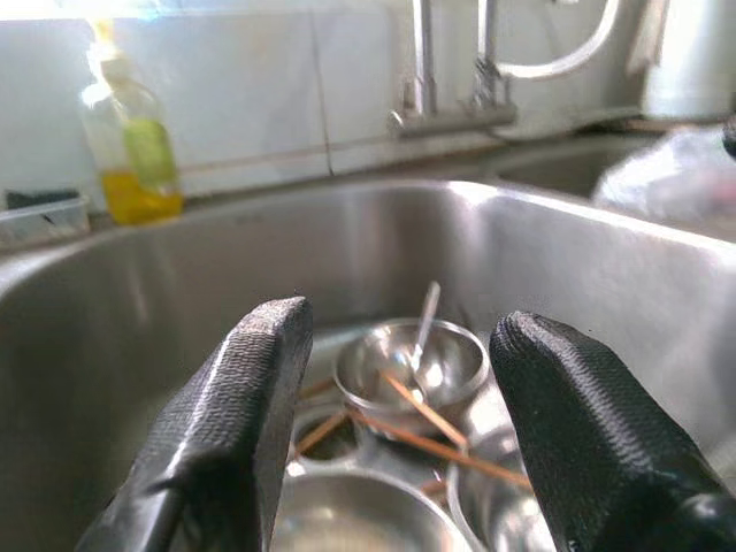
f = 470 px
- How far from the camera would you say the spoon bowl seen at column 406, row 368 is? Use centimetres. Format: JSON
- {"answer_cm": 49.6}
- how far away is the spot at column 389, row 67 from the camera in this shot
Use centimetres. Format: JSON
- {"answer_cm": 59.0}
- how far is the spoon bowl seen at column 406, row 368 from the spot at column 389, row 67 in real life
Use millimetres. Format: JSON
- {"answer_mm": 373}
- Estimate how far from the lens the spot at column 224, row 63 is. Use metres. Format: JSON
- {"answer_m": 0.504}
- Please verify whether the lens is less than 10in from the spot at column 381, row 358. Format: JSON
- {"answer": false}
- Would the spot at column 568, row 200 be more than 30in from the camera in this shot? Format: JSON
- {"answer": false}
